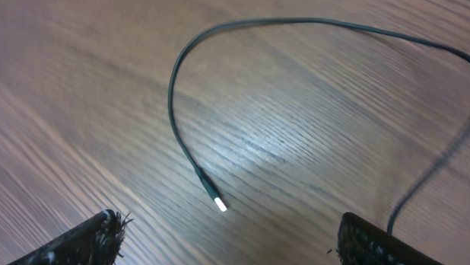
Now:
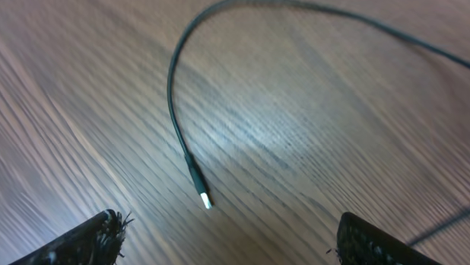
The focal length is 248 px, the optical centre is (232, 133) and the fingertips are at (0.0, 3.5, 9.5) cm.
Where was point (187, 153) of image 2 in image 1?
[196, 167]
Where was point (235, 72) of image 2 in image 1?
[223, 90]
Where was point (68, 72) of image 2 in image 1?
[85, 121]
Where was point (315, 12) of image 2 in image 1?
[281, 25]
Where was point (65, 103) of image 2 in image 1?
[87, 148]
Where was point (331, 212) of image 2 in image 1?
[331, 192]
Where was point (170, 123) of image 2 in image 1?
[177, 144]
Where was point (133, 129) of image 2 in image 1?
[147, 157]
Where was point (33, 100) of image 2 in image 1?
[61, 151]
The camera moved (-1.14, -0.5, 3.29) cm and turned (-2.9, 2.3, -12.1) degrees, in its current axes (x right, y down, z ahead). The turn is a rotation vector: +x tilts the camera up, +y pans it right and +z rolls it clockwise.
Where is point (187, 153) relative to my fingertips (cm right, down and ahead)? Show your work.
Same point in image 1: (196, 167)
Lens distortion: small
Corrected for the turn = (196, 167) rotated by (2.9, -2.3, 12.1) degrees = (181, 145)
Disparity in y = 145 − 153 = -8 px, too small to triangulate
Estimated depth ≈ 22.0 cm
Right of the camera = (x − centre x) × depth / focal length = (187 − 232) × 22.0 / 248 = -4.0 cm
Down from the camera = (y − centre y) × depth / focal length = (153 − 133) × 22.0 / 248 = 1.8 cm
From the fingertips = (right, down, depth) − fingertips = (-4.0, 1.8, 22.0) − (0.0, 3.5, 9.5) = (-4.0, -1.7, 12.5) cm
Is that point where the fingertips would close? no
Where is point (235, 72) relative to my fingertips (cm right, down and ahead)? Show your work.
Same point in image 1: (223, 90)
Lens distortion: small
Corrected for the turn = (223, 90) rotated by (2.9, -2.3, 12.1) degrees = (224, 75)
Disparity in x = 224 − 235 = -11 px
Pixels from centre = 224 − 232 = -8 px
Depth = (focal length × move right − pixels from centre × move ahead) / disparity = (248 × (-1.14) − (-8) × 3.29) / (-11) = (-282.72 − (-26.32)) / (-11) = -256.4 / (-11) = 23.3 cm
Right of the camera = (x − centre x) × depth / focal length = (235 − 232) × 23.3 / 248 = 0.3 cm
Down from the camera = (y − centre y) × depth / focal length = (72 − 133) × 23.3 / 248 = -5.7 cm
From the fingertips = (right, down, depth) − fingertips = (0.3, -5.7, 23.3) − (0.0, 3.5, 9.5) = (0.3, -9.2, 13.8) cm
Is that point where the fingertips would close? no
